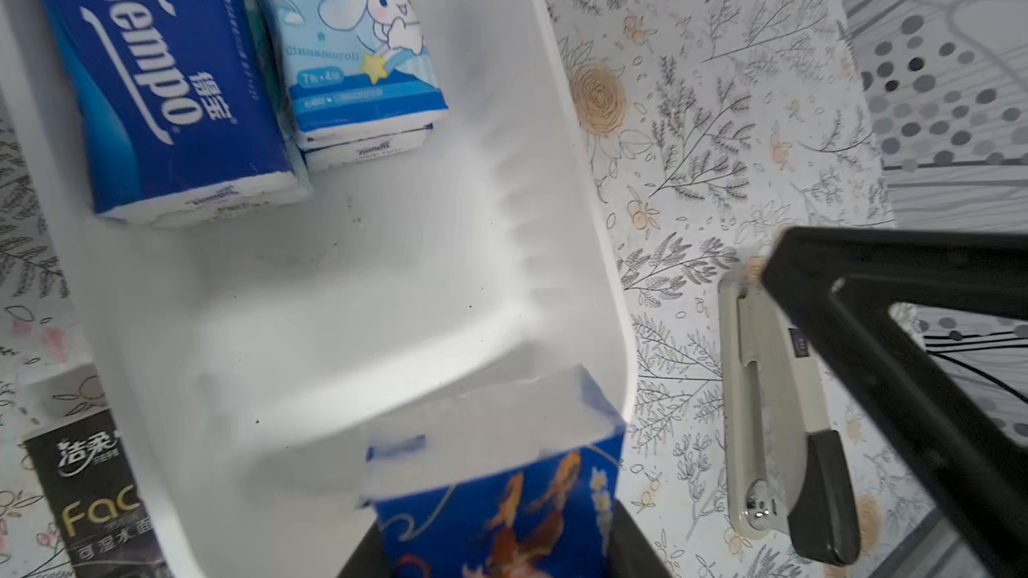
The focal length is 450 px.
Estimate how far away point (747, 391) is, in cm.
28.8
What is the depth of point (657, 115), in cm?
28.1
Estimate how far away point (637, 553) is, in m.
0.07
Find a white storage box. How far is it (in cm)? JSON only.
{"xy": [266, 325], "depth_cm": 18.1}
